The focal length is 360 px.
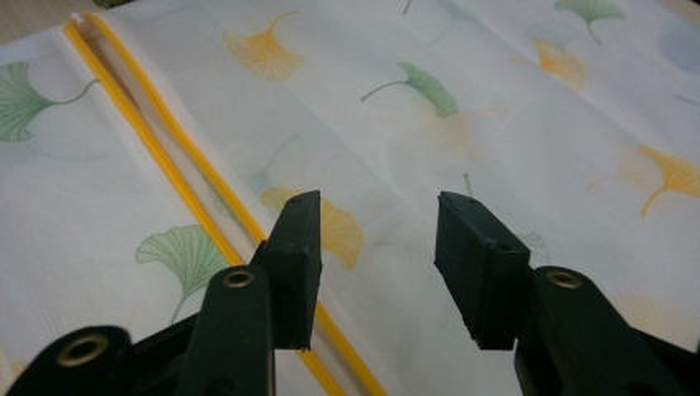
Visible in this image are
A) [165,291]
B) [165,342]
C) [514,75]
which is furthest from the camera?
[514,75]

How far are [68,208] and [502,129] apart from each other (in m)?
0.226

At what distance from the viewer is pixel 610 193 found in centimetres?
19.5

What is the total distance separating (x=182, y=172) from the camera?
0.572ft

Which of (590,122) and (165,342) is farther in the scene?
(590,122)

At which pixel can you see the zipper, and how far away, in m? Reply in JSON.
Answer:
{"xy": [165, 155], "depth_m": 0.177}

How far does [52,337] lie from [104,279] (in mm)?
26

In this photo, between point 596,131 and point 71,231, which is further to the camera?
point 596,131

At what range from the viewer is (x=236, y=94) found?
199 millimetres

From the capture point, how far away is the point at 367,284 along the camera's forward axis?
0.157 meters

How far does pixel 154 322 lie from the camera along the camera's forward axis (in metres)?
0.142

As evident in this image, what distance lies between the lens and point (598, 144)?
211 millimetres

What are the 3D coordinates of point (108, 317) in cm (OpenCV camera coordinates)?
(-9.5, 4.7, 14.1)

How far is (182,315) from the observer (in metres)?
0.145

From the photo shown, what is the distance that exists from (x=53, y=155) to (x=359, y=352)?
0.170 m

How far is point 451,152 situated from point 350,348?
114 mm

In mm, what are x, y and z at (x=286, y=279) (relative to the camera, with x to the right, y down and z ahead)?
(-13, 17, 74)

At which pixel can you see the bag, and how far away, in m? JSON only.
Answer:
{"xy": [496, 106], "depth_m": 0.216}

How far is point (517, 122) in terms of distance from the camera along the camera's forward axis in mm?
211
